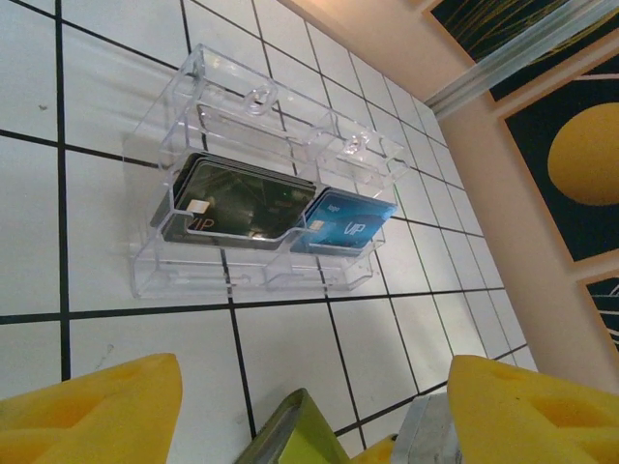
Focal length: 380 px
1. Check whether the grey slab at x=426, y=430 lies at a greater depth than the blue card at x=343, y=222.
No
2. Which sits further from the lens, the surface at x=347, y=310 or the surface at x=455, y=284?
The surface at x=455, y=284
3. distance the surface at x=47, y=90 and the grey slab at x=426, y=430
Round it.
27 centimetres
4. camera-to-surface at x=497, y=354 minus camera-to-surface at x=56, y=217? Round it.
34 centimetres
